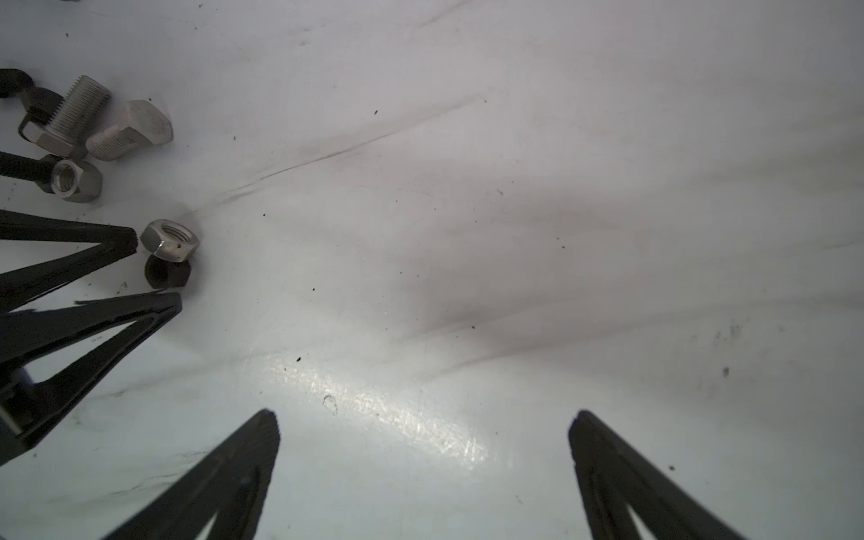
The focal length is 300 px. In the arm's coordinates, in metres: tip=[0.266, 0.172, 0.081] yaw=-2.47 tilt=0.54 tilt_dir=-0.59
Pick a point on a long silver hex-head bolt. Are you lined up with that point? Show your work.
Long silver hex-head bolt: at (142, 126)
Spot straight below the gripper: (441, 362)
Error right in the image: about -0.175 m
Error up in the image: about 0.126 m
Image right, in the arm's axes = (cos(yaw), sin(yaw)) = (cos(-2.47), sin(-2.47)) = (-0.783, -0.622)
Image up, in the arm's axes = (-sin(yaw), cos(yaw)) = (0.622, -0.783)
Move = error right * image right + error up * image up = -0.175 * (-0.783, -0.622) + 0.126 * (0.622, -0.783) = (0.215, 0.010) m
New position = tip + move = (0.266, 0.172) + (0.215, 0.010) = (0.481, 0.182) m
Distance to move = sqrt(0.215^2 + 0.010^2) = 0.215 m
Lined up (within 0.02 m)? 0.215 >= 0.02, so no
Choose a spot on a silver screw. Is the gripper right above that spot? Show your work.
Silver screw: at (76, 115)
Spot straight below the gripper: (441, 362)
Error right in the image: about -0.235 m
Error up in the image: about 0.140 m
Image right, in the arm's axes = (cos(yaw), sin(yaw)) = (cos(-2.47), sin(-2.47)) = (-0.783, -0.622)
Image up, in the arm's axes = (-sin(yaw), cos(yaw)) = (0.622, -0.783)
Move = error right * image right + error up * image up = -0.235 * (-0.783, -0.622) + 0.140 * (0.622, -0.783) = (0.271, 0.037) m
New position = tip + move = (0.266, 0.172) + (0.271, 0.037) = (0.537, 0.209) m
Distance to move = sqrt(0.271^2 + 0.037^2) = 0.274 m
Lined up (within 0.02 m)? 0.274 >= 0.02, so no
